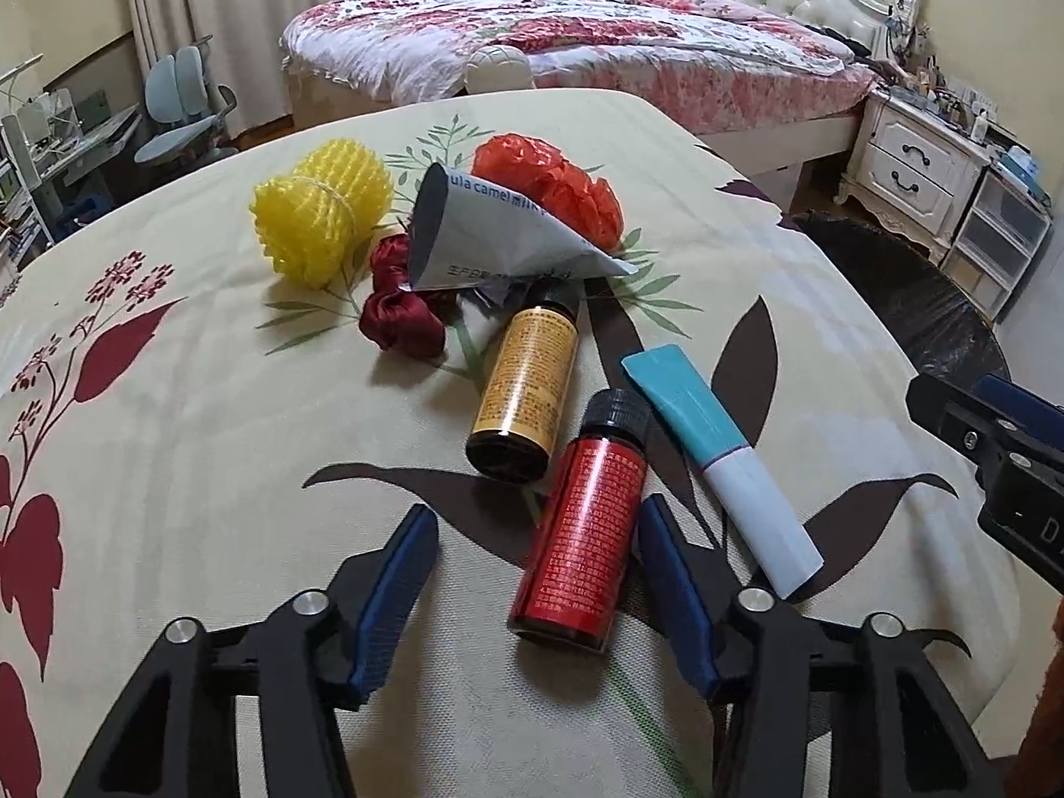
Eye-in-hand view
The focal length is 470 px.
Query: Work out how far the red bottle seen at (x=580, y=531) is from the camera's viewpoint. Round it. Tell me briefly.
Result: In camera coordinates, the red bottle seen at (x=580, y=531) has a depth of 4 in.
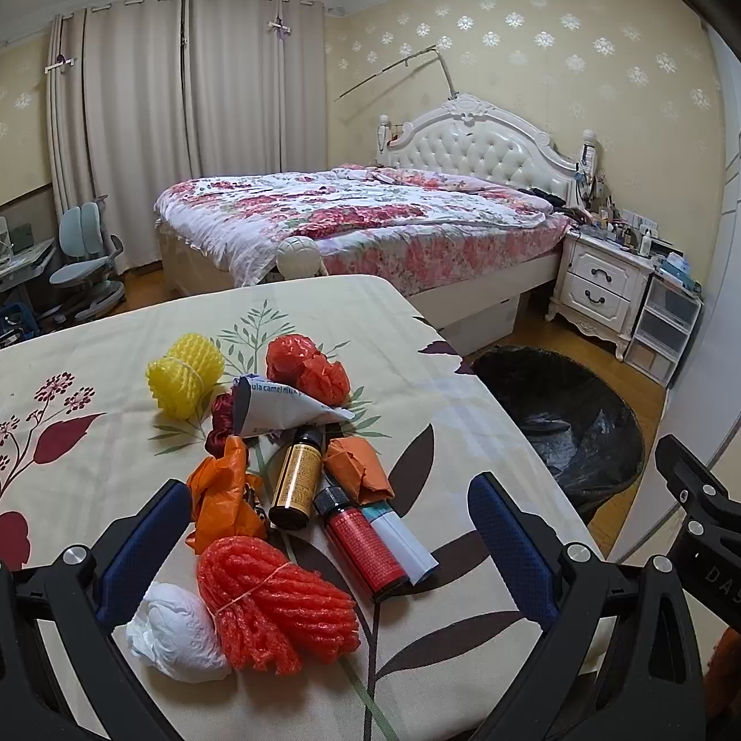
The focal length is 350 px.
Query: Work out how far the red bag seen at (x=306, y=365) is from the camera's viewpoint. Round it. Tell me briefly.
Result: In camera coordinates, the red bag seen at (x=306, y=365) has a depth of 10 in.
